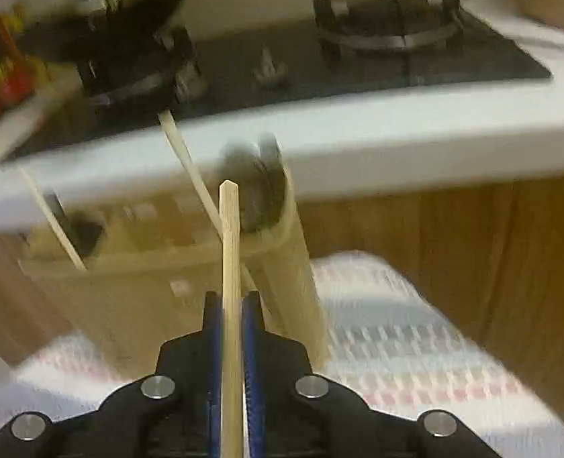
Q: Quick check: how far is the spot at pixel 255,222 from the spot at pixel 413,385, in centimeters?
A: roughly 16.0 cm
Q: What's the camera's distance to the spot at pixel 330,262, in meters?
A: roughly 0.395 m
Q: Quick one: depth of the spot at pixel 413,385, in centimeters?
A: roughly 26.9 cm
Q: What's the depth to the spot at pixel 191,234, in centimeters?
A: roughly 29.3 cm
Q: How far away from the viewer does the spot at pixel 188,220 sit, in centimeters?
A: roughly 28.5 cm
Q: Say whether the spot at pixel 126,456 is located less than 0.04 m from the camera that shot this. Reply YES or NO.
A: NO
